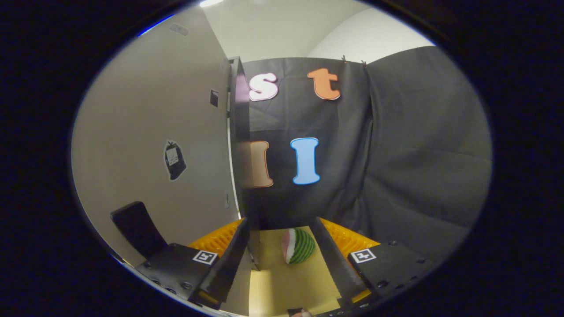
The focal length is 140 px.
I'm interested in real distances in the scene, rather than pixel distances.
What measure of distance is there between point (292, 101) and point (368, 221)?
82.1 cm

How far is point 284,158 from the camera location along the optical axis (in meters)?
0.763

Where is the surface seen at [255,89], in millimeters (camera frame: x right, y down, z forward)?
(-170, -490, 705)

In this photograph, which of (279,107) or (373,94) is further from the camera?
(279,107)

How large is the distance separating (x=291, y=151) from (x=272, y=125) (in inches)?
7.47

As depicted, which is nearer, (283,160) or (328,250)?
(328,250)

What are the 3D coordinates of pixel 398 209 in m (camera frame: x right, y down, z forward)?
(0.482, 0.222, 0.452)

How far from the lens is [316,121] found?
2.306ft

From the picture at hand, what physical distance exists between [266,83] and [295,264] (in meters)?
1.098

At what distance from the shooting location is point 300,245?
1.694ft

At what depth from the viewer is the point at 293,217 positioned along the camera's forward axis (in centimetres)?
83.1

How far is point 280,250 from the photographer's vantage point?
2.134ft

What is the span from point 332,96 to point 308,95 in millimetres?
127

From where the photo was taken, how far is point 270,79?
68.7 cm

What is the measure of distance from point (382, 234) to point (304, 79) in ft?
3.315

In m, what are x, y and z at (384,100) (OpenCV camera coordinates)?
(0.439, -0.328, 0.470)

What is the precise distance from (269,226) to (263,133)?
667mm

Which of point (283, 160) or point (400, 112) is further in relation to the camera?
point (283, 160)

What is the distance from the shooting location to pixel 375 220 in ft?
1.838

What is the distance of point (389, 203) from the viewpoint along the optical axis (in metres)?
0.499

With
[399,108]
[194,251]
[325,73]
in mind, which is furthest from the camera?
[325,73]

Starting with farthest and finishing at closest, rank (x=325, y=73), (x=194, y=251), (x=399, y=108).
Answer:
1. (x=325, y=73)
2. (x=399, y=108)
3. (x=194, y=251)

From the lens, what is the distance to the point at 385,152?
0.510 metres
